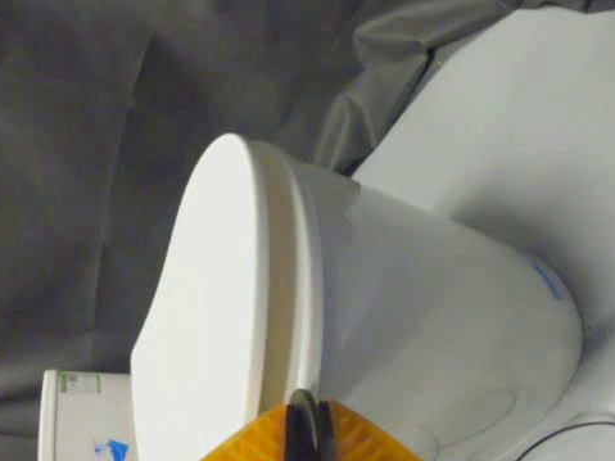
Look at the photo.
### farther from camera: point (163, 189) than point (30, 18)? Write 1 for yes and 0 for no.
1

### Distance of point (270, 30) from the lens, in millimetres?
741

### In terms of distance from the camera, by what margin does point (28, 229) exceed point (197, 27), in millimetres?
111

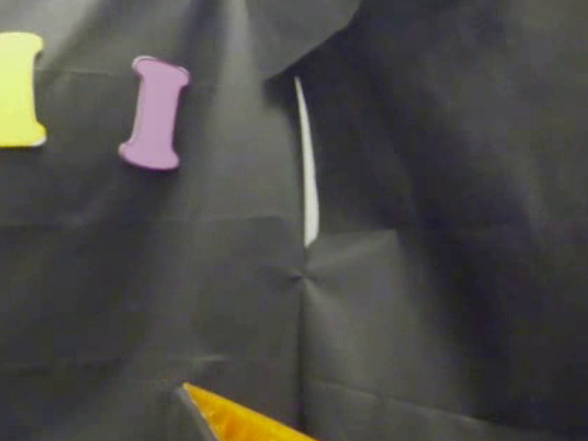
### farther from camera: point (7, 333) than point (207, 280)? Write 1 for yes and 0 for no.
0

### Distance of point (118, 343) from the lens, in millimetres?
996

